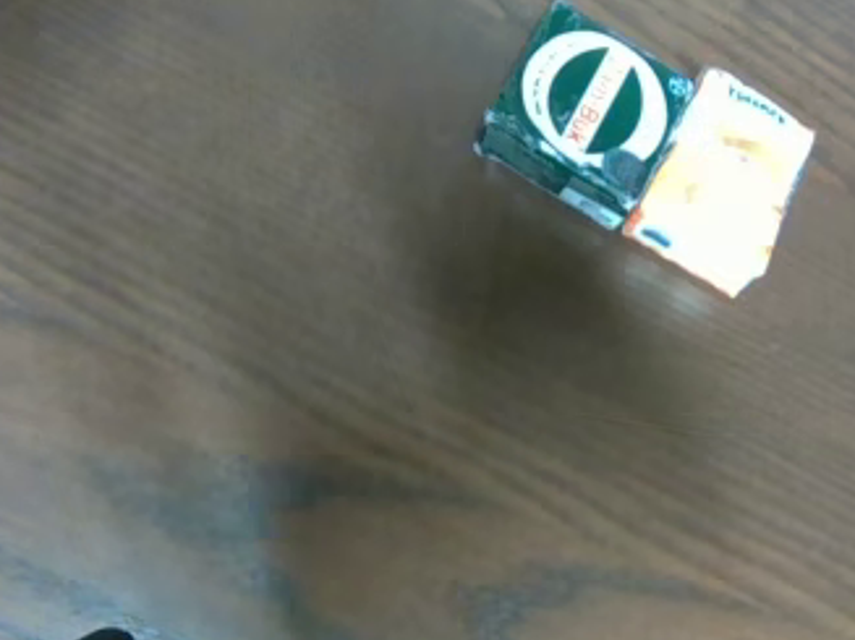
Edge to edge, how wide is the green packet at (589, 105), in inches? 2.4 inches
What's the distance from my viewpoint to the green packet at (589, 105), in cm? 30.7 centimeters
